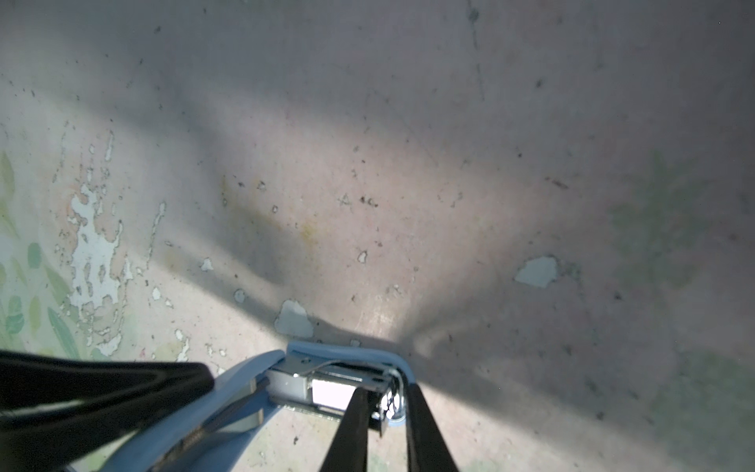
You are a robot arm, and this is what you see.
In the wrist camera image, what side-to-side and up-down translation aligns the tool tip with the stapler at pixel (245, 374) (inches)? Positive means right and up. [-1.9, 0.3]
